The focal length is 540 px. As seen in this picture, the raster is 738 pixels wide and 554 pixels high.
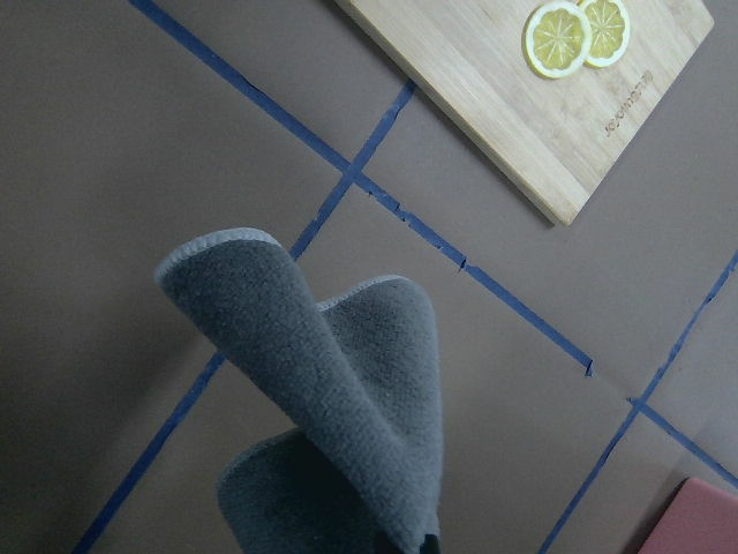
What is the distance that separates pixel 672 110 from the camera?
1.660 feet

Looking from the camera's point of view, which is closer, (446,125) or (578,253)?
(446,125)

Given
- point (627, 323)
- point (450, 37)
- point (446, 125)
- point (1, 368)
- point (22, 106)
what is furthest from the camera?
point (627, 323)

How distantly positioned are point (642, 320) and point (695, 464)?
0.204 meters

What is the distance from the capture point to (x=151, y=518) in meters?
0.412

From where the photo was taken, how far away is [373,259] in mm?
433

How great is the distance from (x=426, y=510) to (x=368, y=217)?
0.916ft

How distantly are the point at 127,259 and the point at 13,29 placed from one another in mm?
156

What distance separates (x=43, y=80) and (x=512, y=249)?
0.374 meters

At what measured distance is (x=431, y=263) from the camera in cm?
45.1

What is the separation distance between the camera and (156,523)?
0.413 m

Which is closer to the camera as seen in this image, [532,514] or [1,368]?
[1,368]

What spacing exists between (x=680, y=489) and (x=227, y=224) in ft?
1.869

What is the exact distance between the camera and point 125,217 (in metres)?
0.368

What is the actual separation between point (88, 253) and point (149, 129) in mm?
94

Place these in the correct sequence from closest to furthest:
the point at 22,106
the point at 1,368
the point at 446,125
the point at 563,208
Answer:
the point at 22,106, the point at 1,368, the point at 446,125, the point at 563,208

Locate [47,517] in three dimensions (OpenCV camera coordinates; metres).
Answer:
(-0.233, 0.172, 0.386)

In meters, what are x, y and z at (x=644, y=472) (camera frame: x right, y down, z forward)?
(0.297, 0.208, 0.579)

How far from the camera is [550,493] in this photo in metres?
0.540

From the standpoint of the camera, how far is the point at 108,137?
0.356 meters

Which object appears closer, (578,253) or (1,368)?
(1,368)

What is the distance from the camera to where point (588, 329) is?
520 millimetres

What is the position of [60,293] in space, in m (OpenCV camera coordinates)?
(-0.210, 0.009, 0.363)
